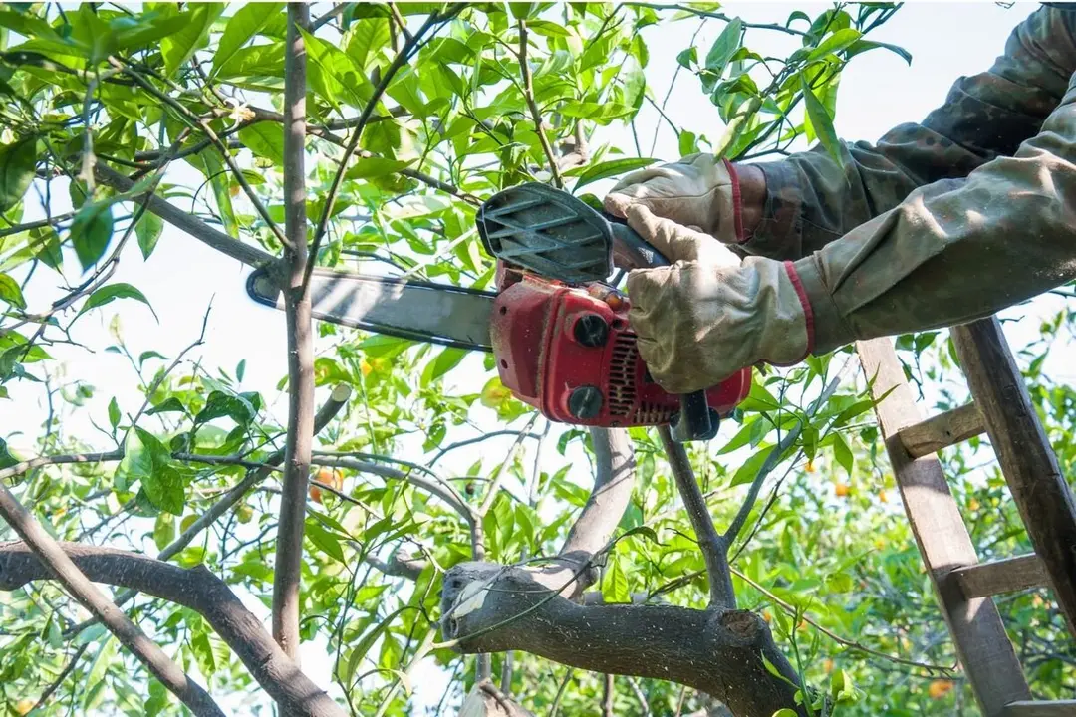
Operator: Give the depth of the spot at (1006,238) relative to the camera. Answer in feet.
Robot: From where the picture was taken, the spot at (1006,238) is about 4 feet away.
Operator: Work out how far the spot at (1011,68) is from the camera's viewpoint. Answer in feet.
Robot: The spot at (1011,68) sits 6 feet from the camera.
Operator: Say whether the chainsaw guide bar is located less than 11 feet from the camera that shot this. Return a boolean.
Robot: true
